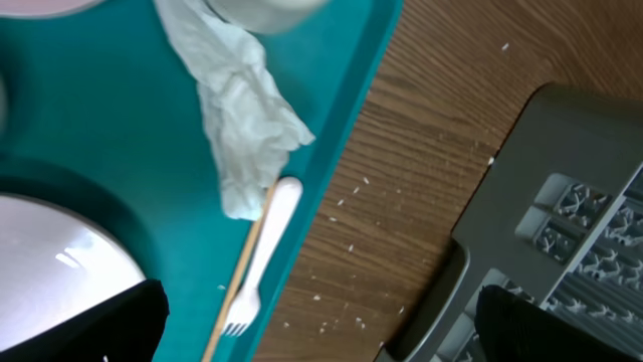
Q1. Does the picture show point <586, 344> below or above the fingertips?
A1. In the picture, point <586, 344> is below the fingertips.

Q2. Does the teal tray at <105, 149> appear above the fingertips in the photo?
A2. Yes.

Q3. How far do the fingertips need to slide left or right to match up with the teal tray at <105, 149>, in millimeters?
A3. I'd say 136 millimeters left.

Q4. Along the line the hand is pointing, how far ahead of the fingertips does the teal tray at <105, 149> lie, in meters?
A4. Still 0.12 meters.

